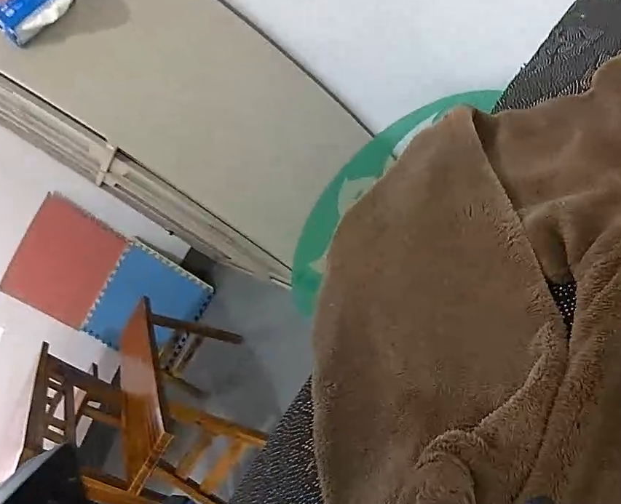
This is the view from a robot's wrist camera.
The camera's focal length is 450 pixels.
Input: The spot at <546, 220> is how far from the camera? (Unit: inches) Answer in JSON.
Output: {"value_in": 7.1}
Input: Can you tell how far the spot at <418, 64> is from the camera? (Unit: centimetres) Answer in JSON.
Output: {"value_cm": 75.5}
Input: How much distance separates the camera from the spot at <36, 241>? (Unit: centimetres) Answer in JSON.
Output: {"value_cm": 184.0}
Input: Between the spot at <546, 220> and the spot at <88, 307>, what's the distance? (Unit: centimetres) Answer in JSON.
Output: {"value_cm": 217.0}
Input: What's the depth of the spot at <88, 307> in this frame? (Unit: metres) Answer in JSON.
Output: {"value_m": 1.987}
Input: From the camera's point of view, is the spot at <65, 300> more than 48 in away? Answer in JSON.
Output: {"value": true}
